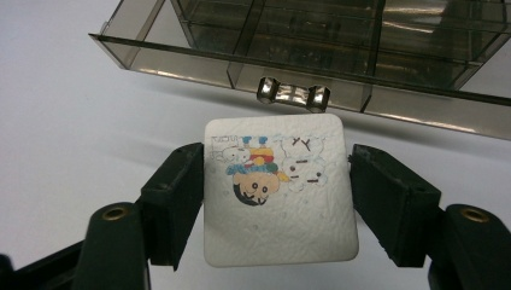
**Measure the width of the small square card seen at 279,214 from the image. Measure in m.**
Roughly 0.051 meters.

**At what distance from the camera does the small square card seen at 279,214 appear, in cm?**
Roughly 8.9 centimeters.

